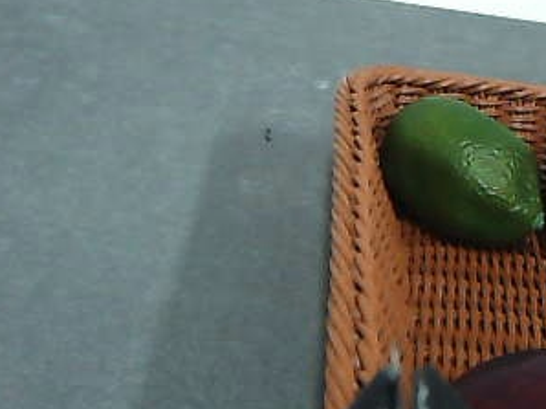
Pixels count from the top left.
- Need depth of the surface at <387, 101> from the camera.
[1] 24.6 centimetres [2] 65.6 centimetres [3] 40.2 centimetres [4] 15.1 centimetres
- [3] 40.2 centimetres
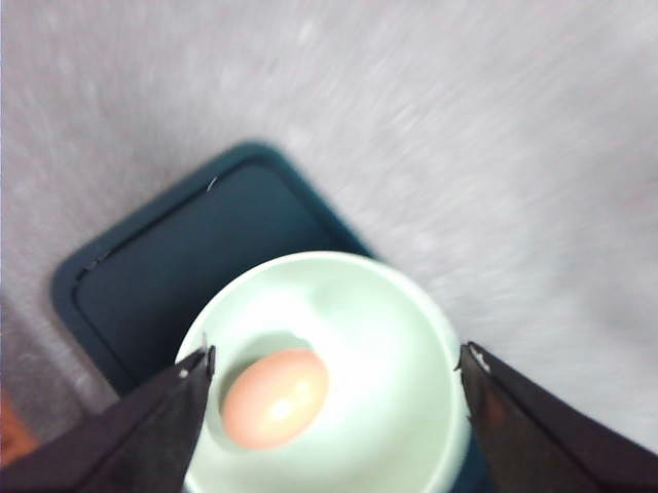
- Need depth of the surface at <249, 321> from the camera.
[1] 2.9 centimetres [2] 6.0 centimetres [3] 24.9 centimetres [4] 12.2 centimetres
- [3] 24.9 centimetres
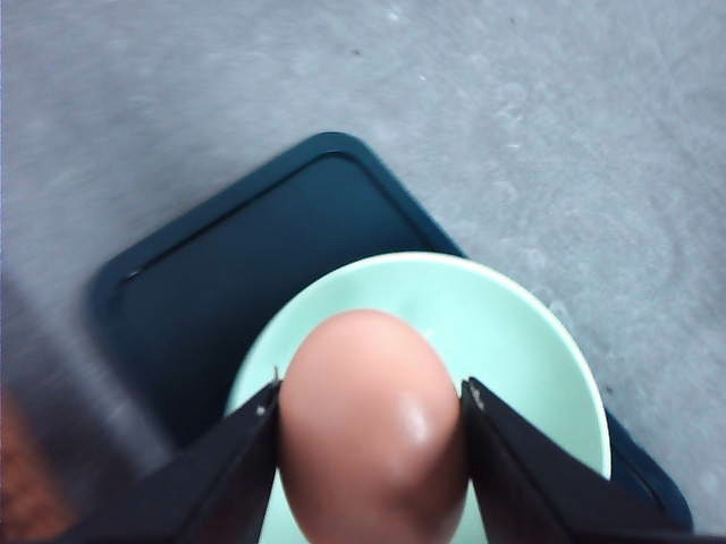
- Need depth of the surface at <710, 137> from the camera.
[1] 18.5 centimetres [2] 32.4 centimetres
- [2] 32.4 centimetres
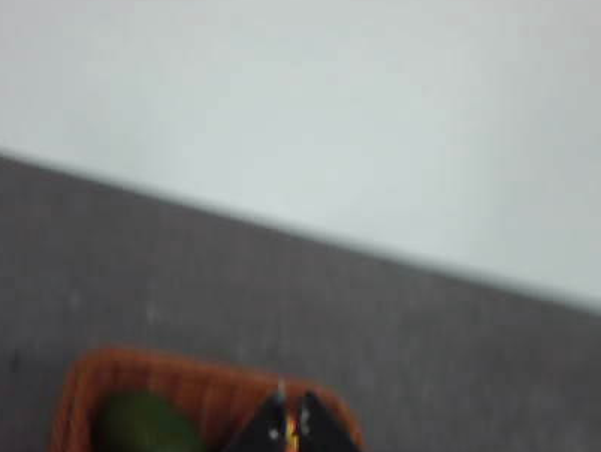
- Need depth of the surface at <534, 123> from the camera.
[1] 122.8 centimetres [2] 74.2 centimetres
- [2] 74.2 centimetres
